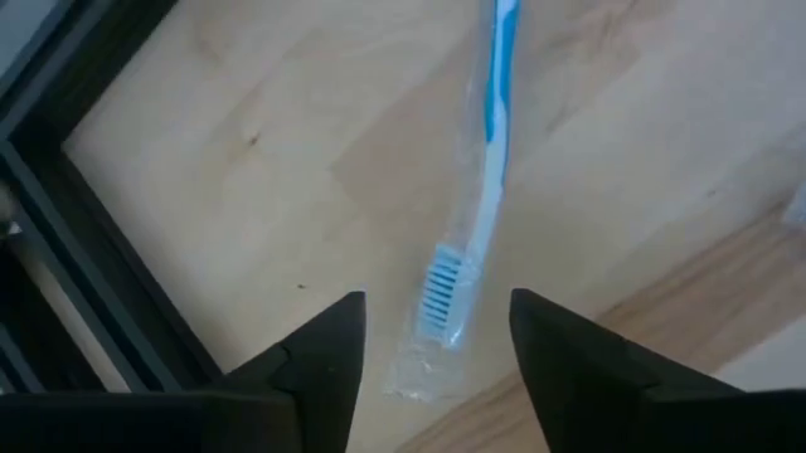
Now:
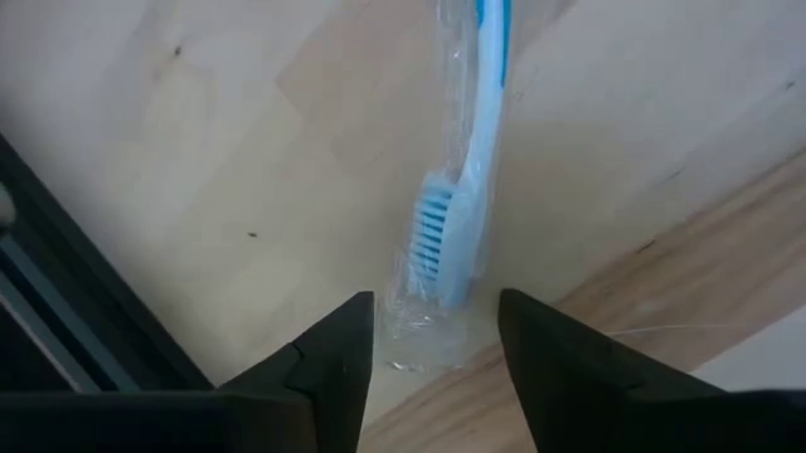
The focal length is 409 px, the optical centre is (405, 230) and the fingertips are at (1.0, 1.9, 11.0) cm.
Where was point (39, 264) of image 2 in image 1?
[121, 301]
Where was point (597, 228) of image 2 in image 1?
[576, 293]
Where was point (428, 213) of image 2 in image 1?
[440, 274]
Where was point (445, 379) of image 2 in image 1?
[455, 412]
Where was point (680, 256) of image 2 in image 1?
[640, 316]
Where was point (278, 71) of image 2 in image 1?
[333, 160]
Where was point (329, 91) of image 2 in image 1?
[371, 177]
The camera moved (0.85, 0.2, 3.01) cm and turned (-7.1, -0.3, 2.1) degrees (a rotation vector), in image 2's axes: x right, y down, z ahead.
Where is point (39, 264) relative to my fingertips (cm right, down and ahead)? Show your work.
Same point in image 1: (121, 301)
Lens distortion: small
Corrected for the turn = (121, 301) rotated by (7.1, 0.3, -2.1) degrees = (130, 260)
Disparity in x = 130 - 39 = 91 px
Pixels from centre = 130 - 405 = -275 px
Depth = (focal length * move right - pixels from centre * move ahead) / disparity = (409 * 0.85 - (-275) * 3.01) / 91 = (347.65 - (-827.75)) / 91 = 1175.4 / 91 = 12.9 cm
Right of the camera: about -11.7 cm
Down from the camera: about 1.1 cm
Offset = (right, down, depth) - fingertips = (-11.7, 1.1, 12.9) - (1.0, 1.9, 11.0) = (-12.7, -0.8, 1.9) cm
Between the fingers? no
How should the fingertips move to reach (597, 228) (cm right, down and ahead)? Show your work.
Same point in image 1: (576, 293)
Lens distortion: small
Corrected for the turn = (576, 293) rotated by (7.1, 0.3, -2.1) degrees = (578, 236)
Disparity in x = 578 - 597 = -19 px
Pixels from centre = 578 - 405 = 173 px
Depth = (focal length * move right - pixels from centre * move ahead) / disparity = (409 * 0.85 - 173 * 3.01) / (-19) = (347.65 - 520.73) / (-19) = -173.08 / (-19) = 9.1 cm
Right of the camera = (x - centre x) * depth / focal length = (597 - 405) * 9.1 / 409 = 4.3 cm
Down from the camera = (y - centre y) * depth / focal length = (228 - 230) * 9.1 / 409 = 0.0 cm
Offset = (right, down, depth) - fingertips = (4.3, 0.0, 9.1) - (1.0, 1.9, 11.0) = (3.3, -1.9, -1.9) cm
Between the fingers? no
